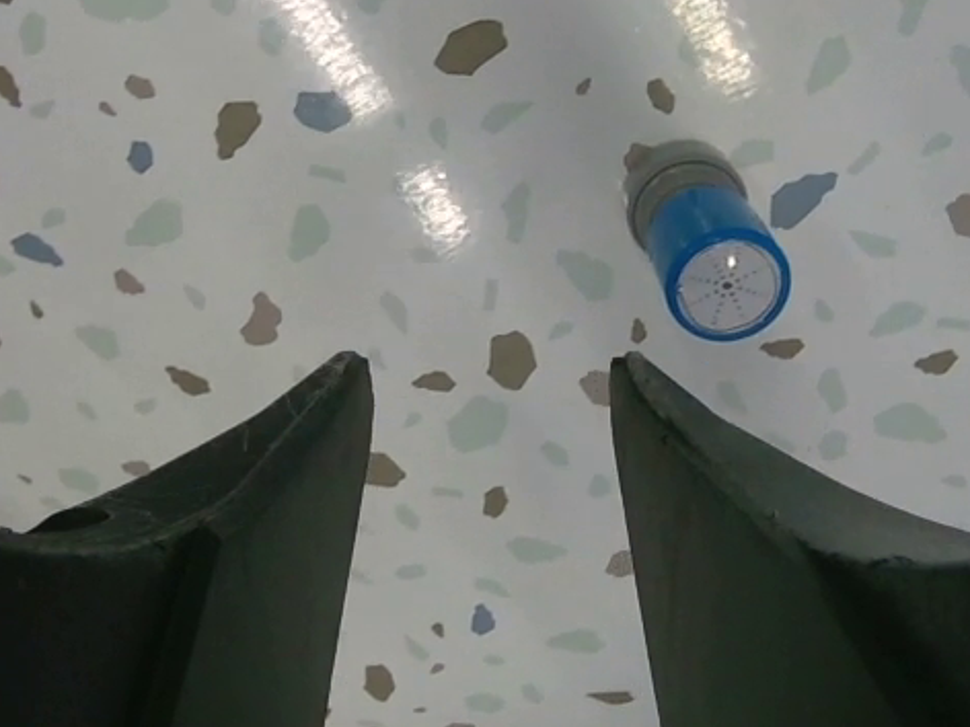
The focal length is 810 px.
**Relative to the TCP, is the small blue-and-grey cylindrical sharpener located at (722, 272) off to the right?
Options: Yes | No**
Yes

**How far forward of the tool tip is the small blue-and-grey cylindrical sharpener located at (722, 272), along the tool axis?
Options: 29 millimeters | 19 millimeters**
29 millimeters

